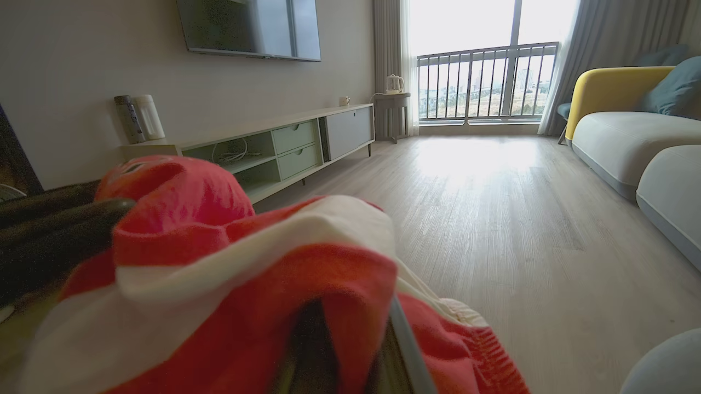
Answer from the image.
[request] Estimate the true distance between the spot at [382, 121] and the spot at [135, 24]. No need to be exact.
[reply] about 8 ft
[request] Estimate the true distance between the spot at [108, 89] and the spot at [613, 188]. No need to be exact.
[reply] about 9 ft
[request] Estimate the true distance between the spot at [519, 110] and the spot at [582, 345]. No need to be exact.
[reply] about 11 ft
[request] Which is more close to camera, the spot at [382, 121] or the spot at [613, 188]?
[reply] the spot at [613, 188]
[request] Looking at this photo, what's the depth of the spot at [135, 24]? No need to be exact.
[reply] about 4 ft
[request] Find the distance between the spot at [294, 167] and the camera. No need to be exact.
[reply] about 6 ft
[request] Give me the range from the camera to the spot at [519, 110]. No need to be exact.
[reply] about 11 ft
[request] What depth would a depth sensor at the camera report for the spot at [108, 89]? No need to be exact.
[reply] about 4 ft
